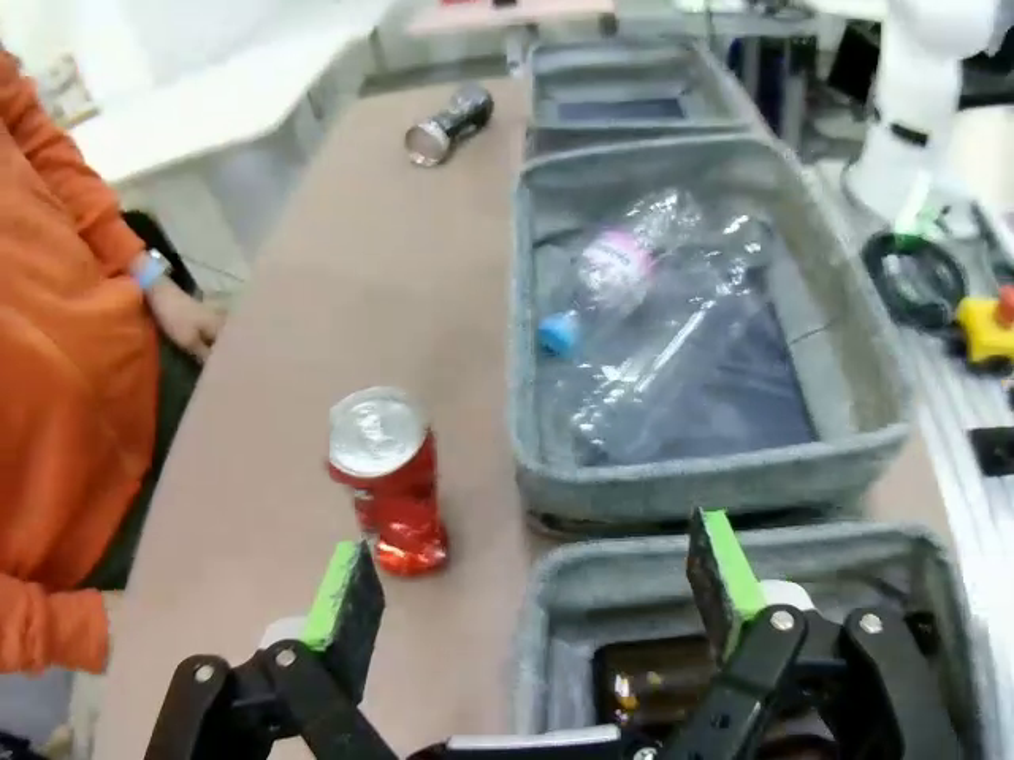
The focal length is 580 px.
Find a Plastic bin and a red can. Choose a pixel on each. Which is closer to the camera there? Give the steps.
Plastic bin: pixel (832, 317), depth ≈ 35.3 cm
Red can: pixel (382, 455), depth ≈ 25.6 cm
Depths: 25.6 < 35.3
Answer: red can
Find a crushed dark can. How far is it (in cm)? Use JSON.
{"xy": [431, 141], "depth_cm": 62.1}
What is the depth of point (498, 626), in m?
0.314
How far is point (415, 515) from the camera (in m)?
0.297
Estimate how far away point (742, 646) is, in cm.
8.5
